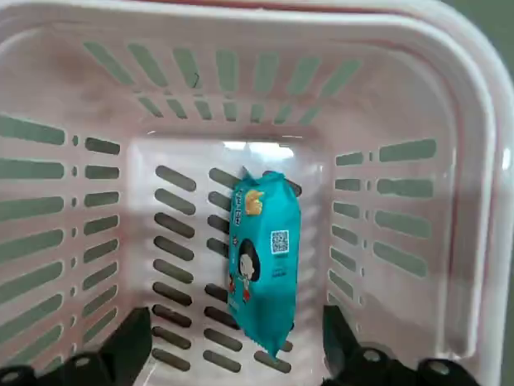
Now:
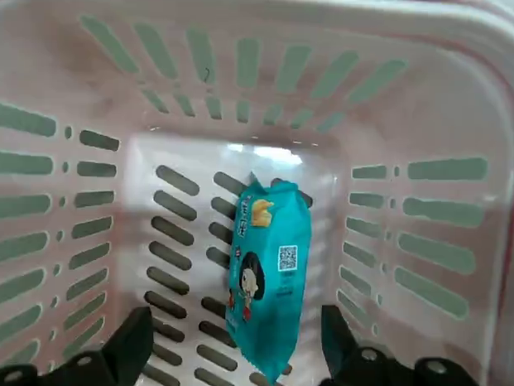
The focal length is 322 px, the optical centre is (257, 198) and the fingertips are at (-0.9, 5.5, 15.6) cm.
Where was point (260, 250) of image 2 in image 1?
[254, 236]
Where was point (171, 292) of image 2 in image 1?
[177, 282]
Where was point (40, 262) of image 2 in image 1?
[58, 255]
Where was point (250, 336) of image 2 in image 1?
[251, 317]
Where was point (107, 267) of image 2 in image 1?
[116, 261]
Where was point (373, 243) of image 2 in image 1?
[355, 222]
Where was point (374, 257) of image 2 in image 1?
[357, 235]
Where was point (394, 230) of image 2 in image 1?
[371, 209]
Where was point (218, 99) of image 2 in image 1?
[207, 102]
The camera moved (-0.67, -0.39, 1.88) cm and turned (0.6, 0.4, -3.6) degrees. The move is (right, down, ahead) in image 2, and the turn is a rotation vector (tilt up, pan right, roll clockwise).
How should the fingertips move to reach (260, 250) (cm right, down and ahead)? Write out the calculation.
Same point in image 1: (254, 236)
Lens distortion: small, but the point shifts too little to triangulate reliably
Depth ≈ 18.5 cm
Right of the camera = (x - centre x) × depth / focal length = (260 - 257) × 18.5 / 322 = 0.2 cm
Down from the camera = (y - centre y) × depth / focal length = (250 - 198) × 18.5 / 322 = 3.0 cm
Offset = (right, down, depth) - fingertips = (0.2, 3.0, 18.5) - (-0.9, 5.5, 15.6) = (1.1, -2.5, 2.9) cm
Between the fingers? no
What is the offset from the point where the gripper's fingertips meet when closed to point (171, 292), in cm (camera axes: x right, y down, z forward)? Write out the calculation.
Same point in image 1: (177, 282)
Lens distortion: small
Corrected for the turn = (177, 282) rotated by (-0.6, -0.4, 3.6) degrees = (169, 280)
Shift in y = 280 - 292 = -12 px
Pixels from centre = 280 - 198 = 82 px
Depth = (focal length × move down - pixels from centre × move ahead) / shift = (322 × (-0.39) - 82 × 1.88) / (-12) = (-125.58 - 154.16) / (-12) = -279.74 / (-12) = 23.3 cm
Right of the camera = (x - centre x) × depth / focal length = (171 - 257) × 23.3 / 322 = -6.2 cm
Down from the camera = (y - centre y) × depth / focal length = (292 - 198) × 23.3 / 322 = 6.8 cm
Offset = (right, down, depth) - fingertips = (-6.2, 6.8, 23.3) - (-0.9, 5.5, 15.6) = (-5.3, 1.3, 7.7) cm
Between the fingers? no
